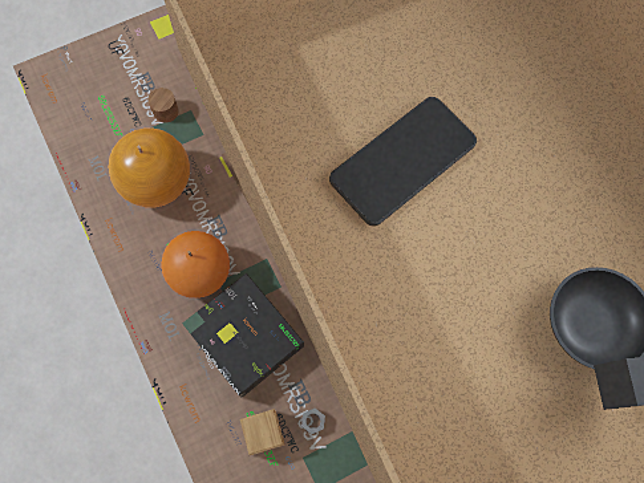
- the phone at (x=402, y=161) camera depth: 25.2 inches.
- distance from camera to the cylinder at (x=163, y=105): 25.1 inches.
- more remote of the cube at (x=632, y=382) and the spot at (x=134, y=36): The spot at (x=134, y=36).
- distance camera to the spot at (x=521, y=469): 22.1 inches.
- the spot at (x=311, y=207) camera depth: 24.8 inches.
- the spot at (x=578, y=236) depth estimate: 24.8 inches.
